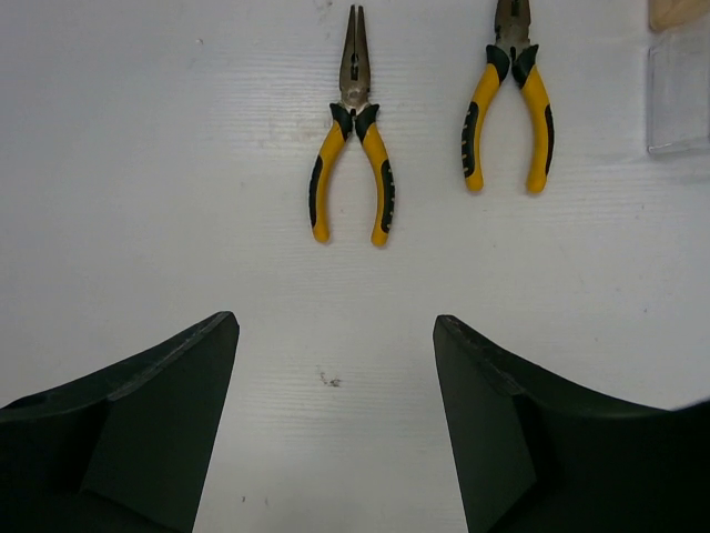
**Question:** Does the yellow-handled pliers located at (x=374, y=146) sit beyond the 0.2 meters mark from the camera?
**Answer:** yes

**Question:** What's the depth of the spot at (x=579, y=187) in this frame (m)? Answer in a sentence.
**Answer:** Along the camera's viewing axis, the spot at (x=579, y=187) is 0.302 meters out.

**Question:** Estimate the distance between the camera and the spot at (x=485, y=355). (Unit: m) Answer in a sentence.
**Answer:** The range from the camera to the spot at (x=485, y=355) is 0.102 meters.

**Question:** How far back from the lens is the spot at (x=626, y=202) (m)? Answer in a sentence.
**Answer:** Relative to the camera, the spot at (x=626, y=202) sits at a depth of 0.301 meters.

